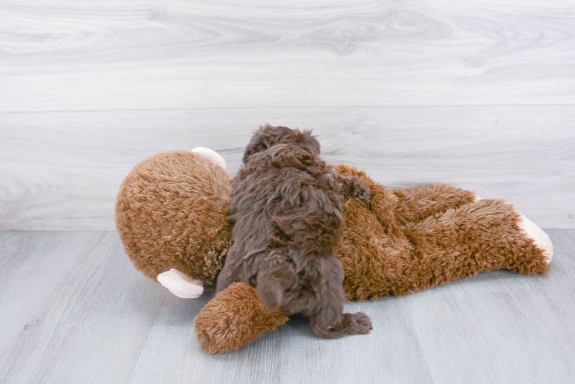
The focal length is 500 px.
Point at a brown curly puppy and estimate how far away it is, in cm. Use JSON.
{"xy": [293, 230], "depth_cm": 63.3}
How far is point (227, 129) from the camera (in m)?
0.866
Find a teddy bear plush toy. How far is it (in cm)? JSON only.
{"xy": [368, 247], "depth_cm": 73.5}
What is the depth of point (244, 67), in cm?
82.7
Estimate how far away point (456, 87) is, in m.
0.831
